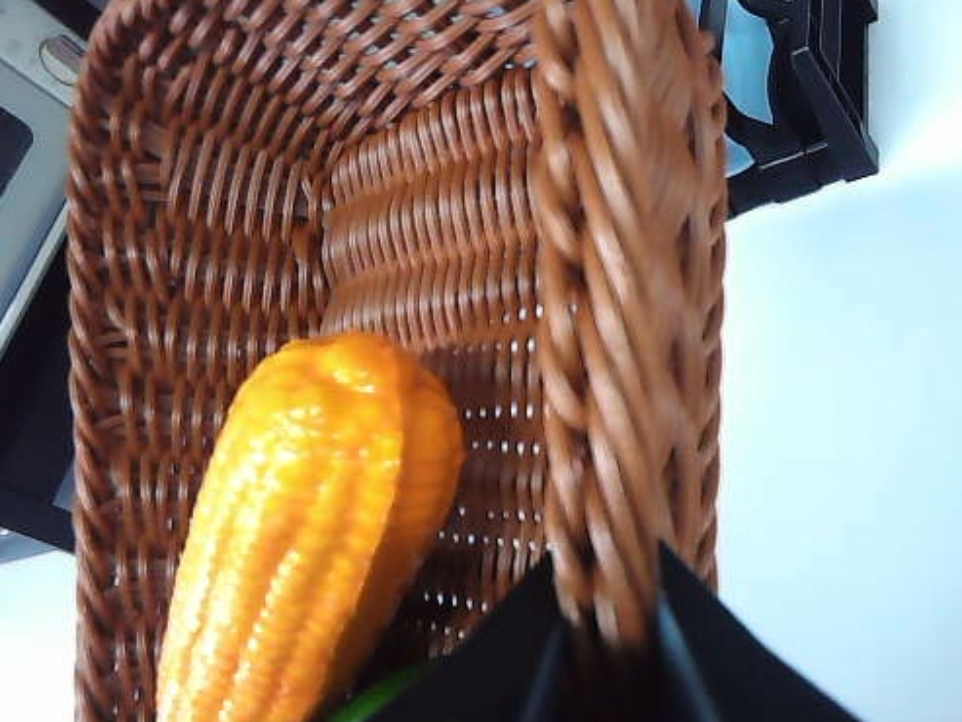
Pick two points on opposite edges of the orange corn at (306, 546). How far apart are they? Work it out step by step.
Actual span ~ 4.8 cm
Edges: (195, 506), (409, 585)
Apparent span = sqrt((409 - 195)**2 + (585 - 506)**2) = 228 px
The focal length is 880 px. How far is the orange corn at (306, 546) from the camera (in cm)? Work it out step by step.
Depth = focal length * actual span / apparent span = 880 * 4.8 / 228 = 18.5 cm
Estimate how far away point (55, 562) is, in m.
0.753
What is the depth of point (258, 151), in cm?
24.7
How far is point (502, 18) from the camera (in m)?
0.204
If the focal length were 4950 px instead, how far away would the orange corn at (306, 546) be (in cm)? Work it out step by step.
Depth = focal length * actual span / apparent span = 4950 * 4.8 / 228 = 104.2 cm
